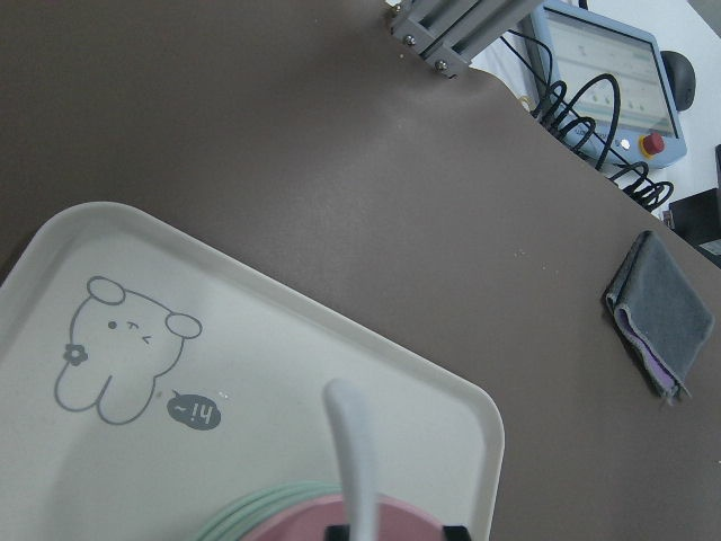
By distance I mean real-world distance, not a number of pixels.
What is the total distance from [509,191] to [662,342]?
0.715ft

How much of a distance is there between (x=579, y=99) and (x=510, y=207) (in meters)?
0.32

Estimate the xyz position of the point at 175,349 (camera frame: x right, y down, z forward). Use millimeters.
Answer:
(-96, 40, 272)

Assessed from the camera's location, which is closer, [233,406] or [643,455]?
[233,406]

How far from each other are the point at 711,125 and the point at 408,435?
2.978ft

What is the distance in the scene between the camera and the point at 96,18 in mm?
291

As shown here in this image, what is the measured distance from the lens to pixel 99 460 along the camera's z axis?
0.24 metres

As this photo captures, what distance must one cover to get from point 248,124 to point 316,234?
0.08 metres

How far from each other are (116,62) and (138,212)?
91mm

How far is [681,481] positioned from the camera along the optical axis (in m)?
0.48

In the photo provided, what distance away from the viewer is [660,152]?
750 mm

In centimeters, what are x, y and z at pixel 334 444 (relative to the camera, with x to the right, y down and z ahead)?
(-1.6, 9.9, 30.2)

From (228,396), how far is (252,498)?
5.4 cm

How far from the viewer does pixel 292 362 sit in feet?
1.00

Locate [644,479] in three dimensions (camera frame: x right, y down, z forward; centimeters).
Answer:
(24.7, 17.9, 45.4)

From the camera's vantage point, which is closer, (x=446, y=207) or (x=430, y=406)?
(x=430, y=406)

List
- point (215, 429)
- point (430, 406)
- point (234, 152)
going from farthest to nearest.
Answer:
1. point (430, 406)
2. point (234, 152)
3. point (215, 429)

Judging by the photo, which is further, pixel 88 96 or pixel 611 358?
pixel 611 358

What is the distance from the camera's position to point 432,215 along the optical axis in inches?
15.40

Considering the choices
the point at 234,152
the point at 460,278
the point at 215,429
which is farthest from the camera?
the point at 460,278

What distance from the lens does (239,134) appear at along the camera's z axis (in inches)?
12.66

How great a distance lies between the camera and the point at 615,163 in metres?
0.68

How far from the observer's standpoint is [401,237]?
1.219ft
